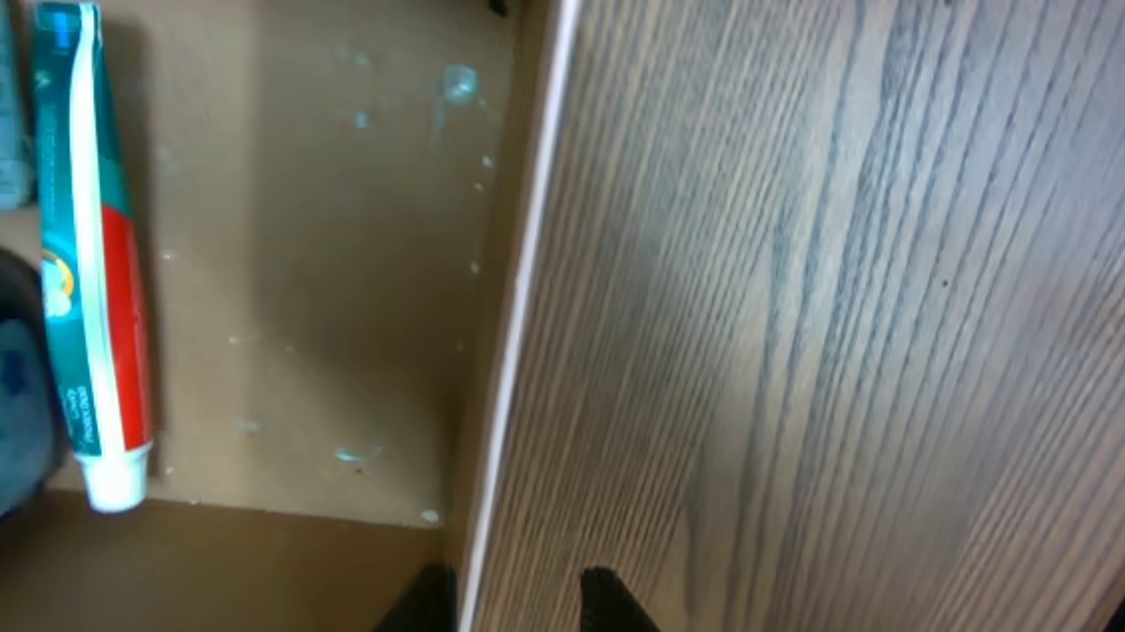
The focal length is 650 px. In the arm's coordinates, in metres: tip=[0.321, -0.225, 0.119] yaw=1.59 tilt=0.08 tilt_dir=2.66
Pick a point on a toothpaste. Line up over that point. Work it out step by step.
Toothpaste: at (92, 292)
Going straight down, the gripper lands at: (506, 316)
Gap right in the picture: about -0.118 m
Gap up in the picture: about 0.015 m
Picture right, in the arm's axes = (cos(yaw), sin(yaw)) = (cos(1.59), sin(1.59)) = (-0.019, 1.000)
Picture up, in the arm's axes = (-sin(yaw), cos(yaw)) = (-1.000, -0.019)
Move = gap right * picture right + gap up * picture up = -0.118 * (-0.019, 1.000) + 0.015 * (-1.000, -0.019) = (-0.013, -0.118) m
Goal = tip + move = (0.321, -0.225) + (-0.013, -0.118) = (0.308, -0.343) m
Distance to move = sqrt((-0.013)^2 + (-0.118)^2) = 0.119 m
Already lined up (within 0.02 m)? 0.119 >= 0.02, so no
